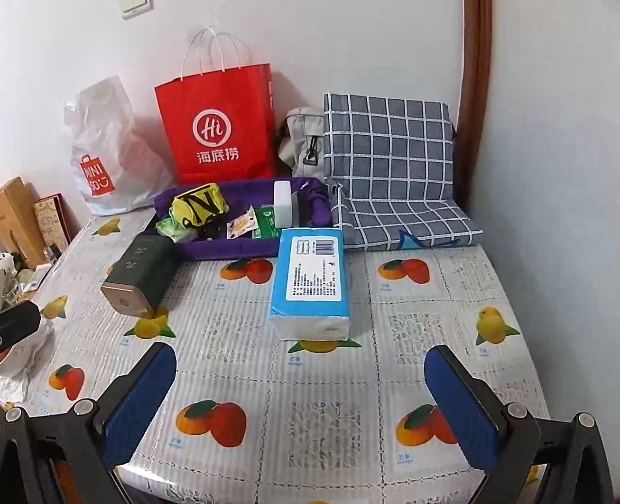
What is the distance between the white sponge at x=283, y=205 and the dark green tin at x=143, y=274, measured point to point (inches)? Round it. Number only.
10
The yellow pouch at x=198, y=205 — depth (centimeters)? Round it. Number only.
50
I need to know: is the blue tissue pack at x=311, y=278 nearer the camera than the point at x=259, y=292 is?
Yes
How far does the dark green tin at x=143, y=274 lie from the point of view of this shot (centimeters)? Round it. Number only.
37
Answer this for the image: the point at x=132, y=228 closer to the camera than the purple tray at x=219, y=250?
No
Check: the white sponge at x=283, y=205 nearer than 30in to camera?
Yes
